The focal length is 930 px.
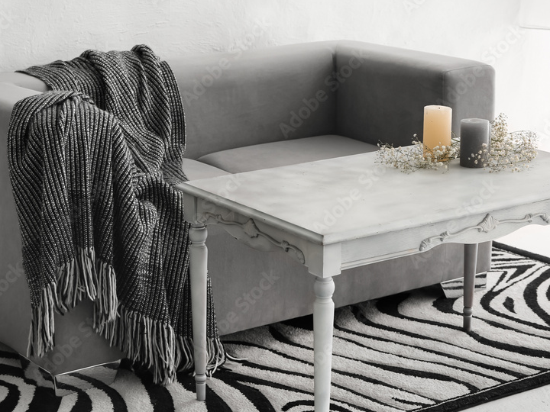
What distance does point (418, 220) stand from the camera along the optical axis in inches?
70.6

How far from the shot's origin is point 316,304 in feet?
5.72

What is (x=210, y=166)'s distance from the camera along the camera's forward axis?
276cm

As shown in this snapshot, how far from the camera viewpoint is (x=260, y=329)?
261 cm

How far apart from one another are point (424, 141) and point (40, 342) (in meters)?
1.00

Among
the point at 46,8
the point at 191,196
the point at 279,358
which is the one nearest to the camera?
the point at 191,196

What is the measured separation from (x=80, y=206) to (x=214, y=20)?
50.8 inches

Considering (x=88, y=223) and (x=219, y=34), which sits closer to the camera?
(x=88, y=223)

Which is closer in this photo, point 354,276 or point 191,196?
point 191,196

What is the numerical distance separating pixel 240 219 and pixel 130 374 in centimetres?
64

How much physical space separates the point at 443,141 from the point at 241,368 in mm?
762

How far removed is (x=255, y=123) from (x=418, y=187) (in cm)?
113

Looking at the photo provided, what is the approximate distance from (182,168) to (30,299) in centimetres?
71

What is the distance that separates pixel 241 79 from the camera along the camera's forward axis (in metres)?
2.98

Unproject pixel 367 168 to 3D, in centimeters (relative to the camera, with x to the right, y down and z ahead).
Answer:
(21, -9, 215)

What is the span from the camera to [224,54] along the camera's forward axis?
2.97m

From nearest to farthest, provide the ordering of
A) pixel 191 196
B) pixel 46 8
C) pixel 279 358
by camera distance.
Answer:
1. pixel 191 196
2. pixel 279 358
3. pixel 46 8

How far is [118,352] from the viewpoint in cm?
223

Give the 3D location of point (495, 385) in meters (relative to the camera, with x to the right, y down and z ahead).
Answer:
(0.54, 0.44, 2.26)

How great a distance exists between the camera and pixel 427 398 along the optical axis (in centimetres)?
219

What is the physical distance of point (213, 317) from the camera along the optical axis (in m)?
2.30

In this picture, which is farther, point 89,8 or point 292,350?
point 89,8

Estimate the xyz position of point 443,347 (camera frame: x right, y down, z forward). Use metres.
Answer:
(0.45, 0.38, 2.49)
